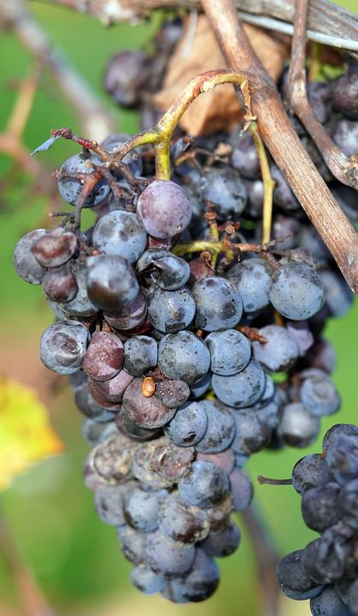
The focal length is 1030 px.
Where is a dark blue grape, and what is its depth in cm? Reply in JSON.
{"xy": [164, 209], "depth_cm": 24.5}
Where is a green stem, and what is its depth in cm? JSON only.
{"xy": [266, 184], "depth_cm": 28.2}
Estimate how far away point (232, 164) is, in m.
0.296
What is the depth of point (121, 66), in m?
0.355
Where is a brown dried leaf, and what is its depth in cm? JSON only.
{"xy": [211, 59], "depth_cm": 31.5}
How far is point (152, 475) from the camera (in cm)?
27.5
